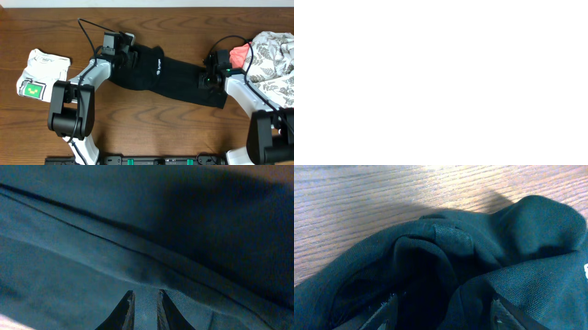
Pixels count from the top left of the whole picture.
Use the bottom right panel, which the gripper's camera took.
Prompt: Would you say the dark cloth located at (523, 234) is left or right of the gripper? Tell me briefly.
Response: Easy: right.

Prompt: Along the line the hand is pointing, how far ahead of the fingertips does the dark cloth located at (523, 234) lie? Tell me briefly.
Response: About 72 millimetres.

Prompt: How far up or down in the gripper frame must the TCP shift to be aligned with the dark cloth located at (523, 234)? Tell me briefly.
Response: Roughly 18 millimetres up.

